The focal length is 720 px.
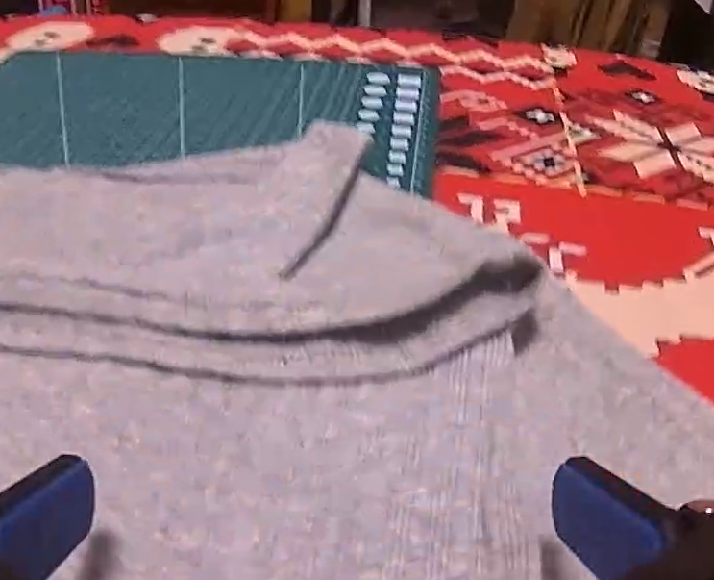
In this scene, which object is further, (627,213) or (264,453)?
(627,213)

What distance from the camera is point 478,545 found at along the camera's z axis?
0.170 meters

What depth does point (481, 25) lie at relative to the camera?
182.9 centimetres

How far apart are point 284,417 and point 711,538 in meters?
0.136

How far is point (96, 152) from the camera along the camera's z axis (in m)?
0.334

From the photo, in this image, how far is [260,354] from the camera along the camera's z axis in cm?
21.3

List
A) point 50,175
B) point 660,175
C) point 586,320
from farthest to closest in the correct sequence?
1. point 660,175
2. point 50,175
3. point 586,320

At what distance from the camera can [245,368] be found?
0.685 ft

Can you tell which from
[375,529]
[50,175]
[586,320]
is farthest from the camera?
[50,175]

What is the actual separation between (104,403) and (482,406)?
0.360ft

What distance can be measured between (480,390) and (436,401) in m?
0.013

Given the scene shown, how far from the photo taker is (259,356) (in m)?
0.213

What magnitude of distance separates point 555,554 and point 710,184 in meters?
0.251

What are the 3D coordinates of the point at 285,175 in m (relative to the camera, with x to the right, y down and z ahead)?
(-0.029, -0.047, 0.289)

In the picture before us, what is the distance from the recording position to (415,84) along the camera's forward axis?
410mm

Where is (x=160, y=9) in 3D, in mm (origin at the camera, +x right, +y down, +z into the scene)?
(-518, -747, 1744)

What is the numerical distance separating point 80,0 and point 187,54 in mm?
1708

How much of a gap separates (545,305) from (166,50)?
1.113ft

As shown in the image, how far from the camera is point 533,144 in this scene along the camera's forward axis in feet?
1.184

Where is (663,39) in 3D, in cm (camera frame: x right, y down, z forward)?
(75.4, -60.6, 155.5)

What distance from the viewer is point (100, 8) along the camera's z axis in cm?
186.5

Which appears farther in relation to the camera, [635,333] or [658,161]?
[658,161]

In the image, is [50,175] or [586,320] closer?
[586,320]
